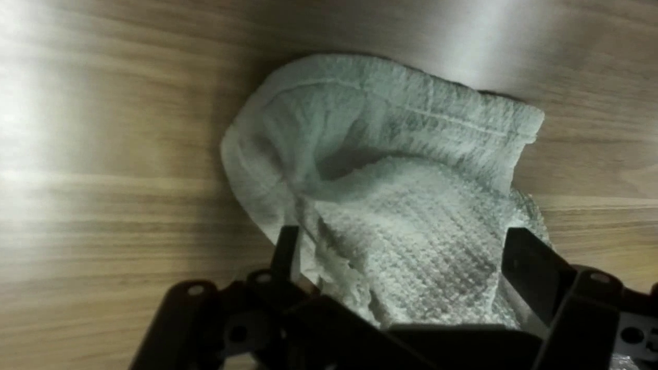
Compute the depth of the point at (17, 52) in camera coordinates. Its depth is about 4.2 in.
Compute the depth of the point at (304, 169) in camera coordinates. Its depth is about 5.4 in.
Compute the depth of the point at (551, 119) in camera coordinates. Its depth is about 7.7 in.
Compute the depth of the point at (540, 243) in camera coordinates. Its depth is about 5.4 in.
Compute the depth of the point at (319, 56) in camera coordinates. Its depth is about 5.1 in.
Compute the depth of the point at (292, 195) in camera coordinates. Its depth is about 5.7 in.
